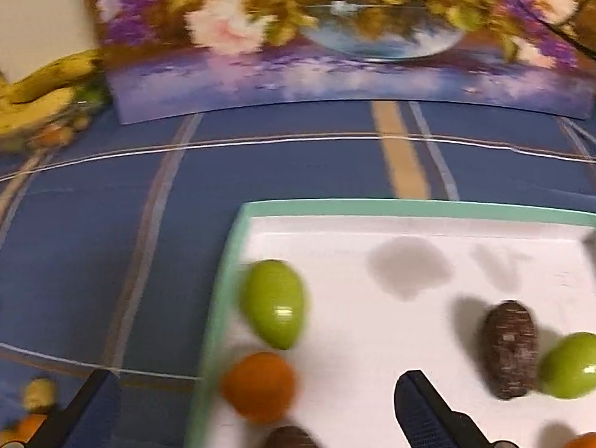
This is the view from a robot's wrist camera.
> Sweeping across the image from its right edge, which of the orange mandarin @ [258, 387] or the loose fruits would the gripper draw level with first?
the orange mandarin
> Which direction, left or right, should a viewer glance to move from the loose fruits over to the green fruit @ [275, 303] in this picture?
right
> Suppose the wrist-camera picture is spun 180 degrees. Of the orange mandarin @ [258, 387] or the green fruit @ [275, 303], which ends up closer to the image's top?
the orange mandarin
